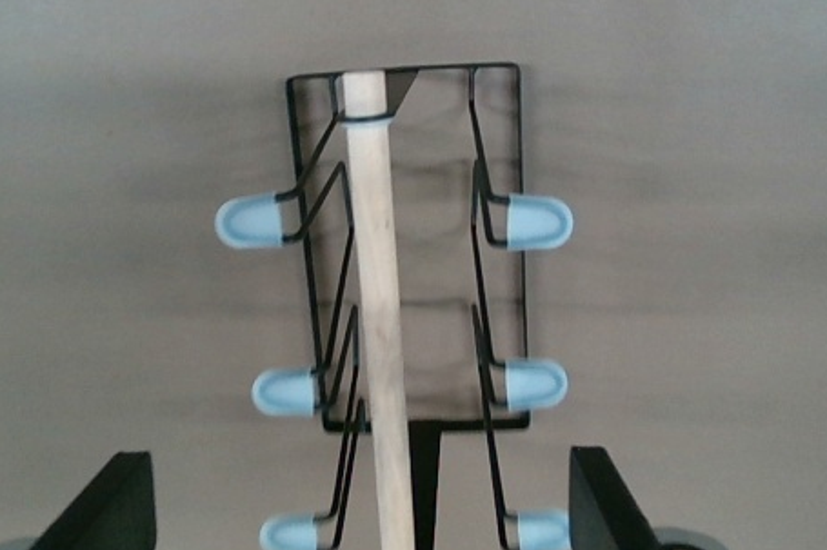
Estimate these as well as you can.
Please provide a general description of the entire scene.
A black wire rack with light blue tips on its hooks stands out against a plain grey background. A pale wooden rod runs vertically along the rack, and two dark gripper fingers are visible at the lower left and lower right.
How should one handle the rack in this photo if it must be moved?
It should be held by its outer frame rather than by its protruding hooks.
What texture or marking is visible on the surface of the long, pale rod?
Faint wood grain
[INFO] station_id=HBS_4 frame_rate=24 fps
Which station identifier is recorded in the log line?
The recorded station identifier is HBS_4.
